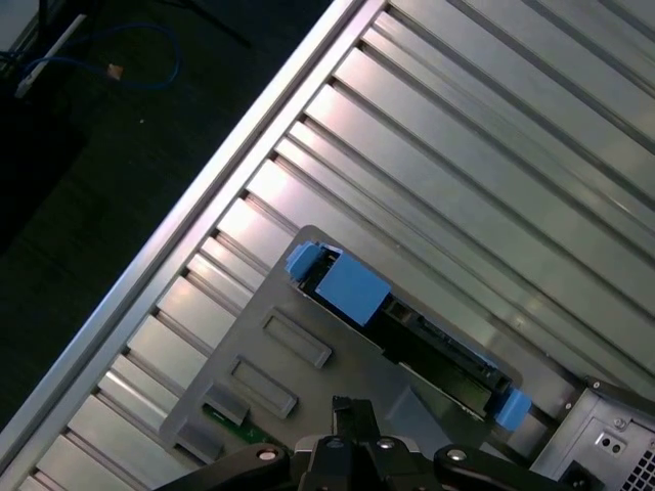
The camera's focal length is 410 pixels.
distance from camera to point (x=273, y=52):
116 cm
farther item, point (x=118, y=234) vs point (x=295, y=181):
point (x=118, y=234)
point-to-point distance point (x=295, y=181)–point (x=44, y=438):
29 cm
depth of point (x=608, y=137):
34 cm
point (x=505, y=370) distance from viewpoint:
32 cm
